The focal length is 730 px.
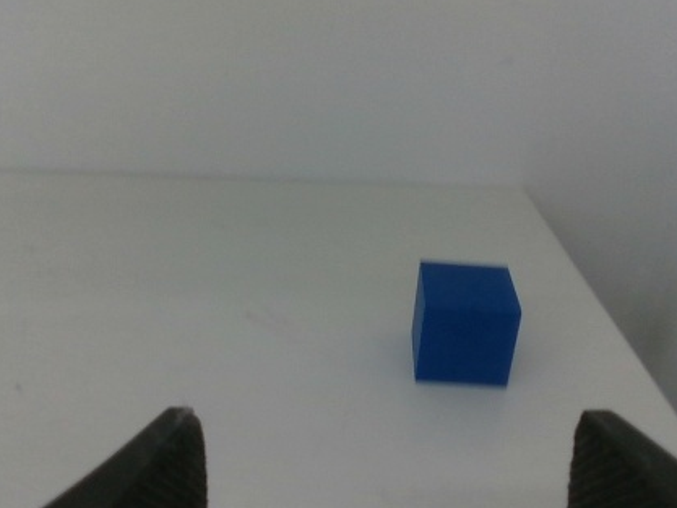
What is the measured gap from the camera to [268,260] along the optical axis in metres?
0.511

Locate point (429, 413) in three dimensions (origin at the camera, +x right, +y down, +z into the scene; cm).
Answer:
(4.6, 8.1, 37.2)

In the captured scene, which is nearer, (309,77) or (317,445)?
(317,445)

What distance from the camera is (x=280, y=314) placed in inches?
17.61

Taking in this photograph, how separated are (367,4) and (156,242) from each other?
0.251 meters

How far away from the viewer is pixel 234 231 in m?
0.548

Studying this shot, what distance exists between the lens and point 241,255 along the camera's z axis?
51.6cm

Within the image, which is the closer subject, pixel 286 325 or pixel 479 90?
pixel 286 325

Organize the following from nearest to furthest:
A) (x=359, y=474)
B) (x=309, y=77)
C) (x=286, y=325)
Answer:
(x=359, y=474) → (x=286, y=325) → (x=309, y=77)

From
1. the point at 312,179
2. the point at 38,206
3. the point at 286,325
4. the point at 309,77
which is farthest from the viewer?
the point at 312,179

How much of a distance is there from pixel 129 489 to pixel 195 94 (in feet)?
1.814

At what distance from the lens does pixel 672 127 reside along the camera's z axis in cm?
64.2

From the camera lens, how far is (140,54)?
59.3cm

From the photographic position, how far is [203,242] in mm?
529

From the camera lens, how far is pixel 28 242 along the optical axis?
0.514 metres

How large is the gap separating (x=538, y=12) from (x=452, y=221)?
18.2cm

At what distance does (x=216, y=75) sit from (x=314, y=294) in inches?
9.13

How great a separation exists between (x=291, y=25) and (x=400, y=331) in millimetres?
284

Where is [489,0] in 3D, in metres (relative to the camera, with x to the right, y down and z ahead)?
(0.120, -0.202, 0.588)

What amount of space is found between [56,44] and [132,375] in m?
0.326

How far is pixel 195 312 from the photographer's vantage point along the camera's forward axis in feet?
1.457

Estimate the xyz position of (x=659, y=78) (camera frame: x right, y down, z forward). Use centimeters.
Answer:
(27.1, -14.8, 62.2)

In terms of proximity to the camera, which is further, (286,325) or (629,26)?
(629,26)
